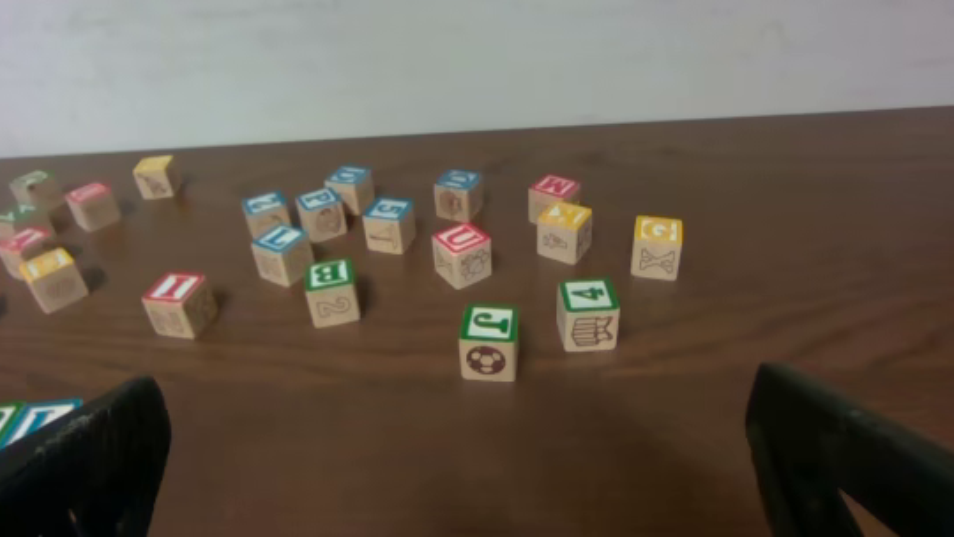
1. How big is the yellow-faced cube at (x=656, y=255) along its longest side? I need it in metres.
Looks like 0.042 metres.
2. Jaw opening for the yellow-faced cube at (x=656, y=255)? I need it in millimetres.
29 millimetres wide.
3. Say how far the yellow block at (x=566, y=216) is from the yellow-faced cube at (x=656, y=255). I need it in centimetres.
Just about 6.6 centimetres.
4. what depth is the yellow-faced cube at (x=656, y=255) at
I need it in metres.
It's roughly 0.378 metres from the lens.
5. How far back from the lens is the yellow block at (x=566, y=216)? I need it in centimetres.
It's roughly 40.5 centimetres from the lens.
